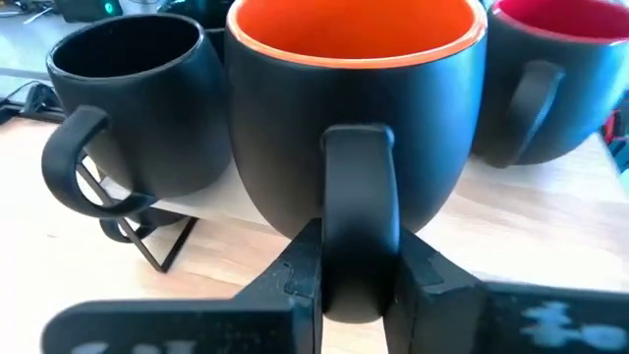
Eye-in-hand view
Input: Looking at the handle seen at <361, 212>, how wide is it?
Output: 0.7 inches
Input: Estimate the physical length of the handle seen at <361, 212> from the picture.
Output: 2.1 inches
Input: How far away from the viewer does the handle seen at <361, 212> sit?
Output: 3.0 inches
